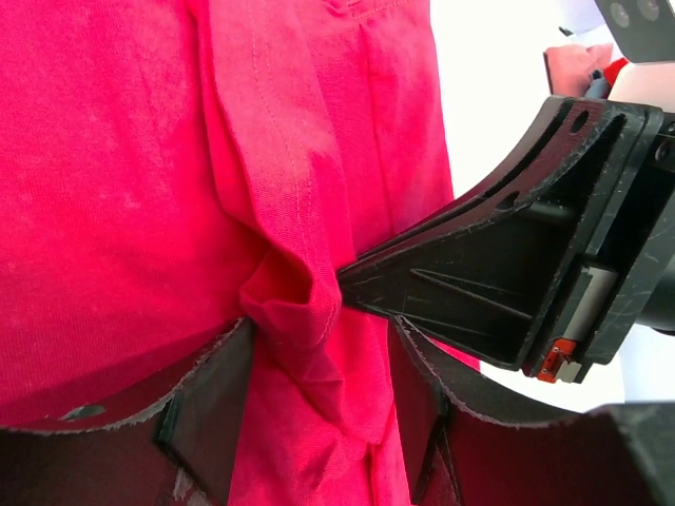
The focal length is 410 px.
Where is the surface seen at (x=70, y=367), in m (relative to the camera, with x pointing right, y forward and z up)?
(-0.073, 0.107, -0.029)

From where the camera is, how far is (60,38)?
0.369ft

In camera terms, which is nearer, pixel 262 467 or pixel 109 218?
pixel 109 218

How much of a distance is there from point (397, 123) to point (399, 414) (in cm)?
14.8

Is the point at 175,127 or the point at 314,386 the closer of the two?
the point at 175,127

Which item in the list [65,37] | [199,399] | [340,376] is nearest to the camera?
[199,399]

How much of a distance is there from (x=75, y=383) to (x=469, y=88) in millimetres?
312

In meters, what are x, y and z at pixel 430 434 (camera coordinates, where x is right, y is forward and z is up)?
(0.018, 0.086, -0.038)

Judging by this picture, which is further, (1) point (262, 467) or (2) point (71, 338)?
(1) point (262, 467)

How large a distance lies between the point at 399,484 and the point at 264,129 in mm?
171

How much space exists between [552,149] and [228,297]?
12.3 centimetres

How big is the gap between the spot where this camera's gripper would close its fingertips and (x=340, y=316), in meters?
0.03

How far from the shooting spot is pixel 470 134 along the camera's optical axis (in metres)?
0.31

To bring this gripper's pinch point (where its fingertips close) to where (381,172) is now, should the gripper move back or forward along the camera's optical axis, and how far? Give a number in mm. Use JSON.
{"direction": "forward", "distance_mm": 59}

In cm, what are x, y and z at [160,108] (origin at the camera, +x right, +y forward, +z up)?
(-5.8, 13.0, 4.7)

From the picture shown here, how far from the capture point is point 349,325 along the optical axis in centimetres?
17.9

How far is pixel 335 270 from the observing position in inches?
6.63

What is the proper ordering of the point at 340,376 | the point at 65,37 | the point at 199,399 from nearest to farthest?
the point at 199,399 → the point at 65,37 → the point at 340,376

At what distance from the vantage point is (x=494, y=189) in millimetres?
160

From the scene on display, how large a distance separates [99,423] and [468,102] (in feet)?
1.03

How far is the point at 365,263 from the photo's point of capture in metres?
0.17

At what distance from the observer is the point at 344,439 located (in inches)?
6.75

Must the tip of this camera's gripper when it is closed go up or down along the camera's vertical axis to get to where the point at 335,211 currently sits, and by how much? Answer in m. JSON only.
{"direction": "up", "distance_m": 0.043}

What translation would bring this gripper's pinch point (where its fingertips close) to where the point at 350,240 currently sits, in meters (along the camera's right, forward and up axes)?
(0.011, 0.027, 0.031)

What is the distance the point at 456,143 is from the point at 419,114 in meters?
0.07

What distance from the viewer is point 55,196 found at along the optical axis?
4.28 inches

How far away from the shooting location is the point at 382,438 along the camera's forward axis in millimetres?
187
